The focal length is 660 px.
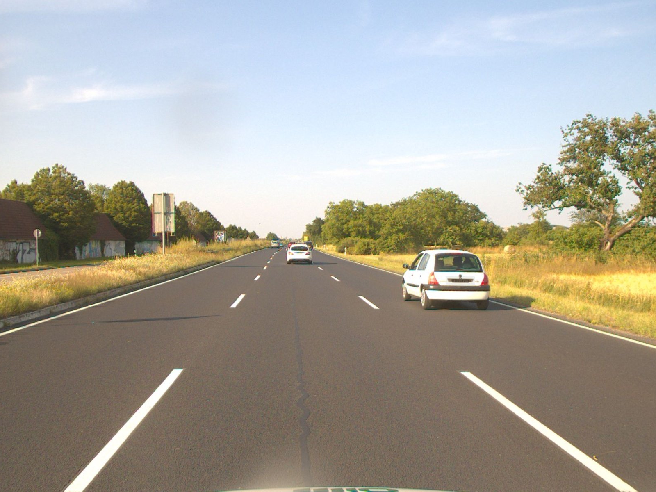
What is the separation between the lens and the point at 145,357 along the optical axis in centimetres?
900

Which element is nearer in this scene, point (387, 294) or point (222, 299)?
point (222, 299)

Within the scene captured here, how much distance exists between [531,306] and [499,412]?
37.2 feet

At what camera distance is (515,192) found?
41700mm

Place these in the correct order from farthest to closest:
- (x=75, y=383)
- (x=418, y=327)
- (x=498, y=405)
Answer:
(x=418, y=327), (x=75, y=383), (x=498, y=405)

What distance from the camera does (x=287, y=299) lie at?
1874 cm

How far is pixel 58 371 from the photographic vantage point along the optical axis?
791cm

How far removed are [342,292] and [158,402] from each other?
15.4 meters

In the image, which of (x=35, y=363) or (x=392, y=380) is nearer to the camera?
(x=392, y=380)

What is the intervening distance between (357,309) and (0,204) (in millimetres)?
62361

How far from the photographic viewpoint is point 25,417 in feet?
19.1

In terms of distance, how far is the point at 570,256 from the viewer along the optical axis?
115ft

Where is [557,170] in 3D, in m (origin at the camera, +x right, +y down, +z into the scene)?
(14.14, -4.44, 41.15)

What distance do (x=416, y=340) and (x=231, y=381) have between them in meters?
4.24

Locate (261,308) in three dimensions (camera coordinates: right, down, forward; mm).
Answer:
(-1610, 1429, 15919)

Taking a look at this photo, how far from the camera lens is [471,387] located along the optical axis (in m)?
7.30

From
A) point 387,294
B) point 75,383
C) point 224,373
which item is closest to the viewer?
point 75,383

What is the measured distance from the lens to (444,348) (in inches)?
398

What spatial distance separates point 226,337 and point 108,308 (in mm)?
5912

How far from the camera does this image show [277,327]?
12271 mm

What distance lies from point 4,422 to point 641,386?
6.56 metres

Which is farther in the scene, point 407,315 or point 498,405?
point 407,315

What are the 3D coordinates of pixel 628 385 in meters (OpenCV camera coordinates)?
(3.41, 1.51, 7.63)
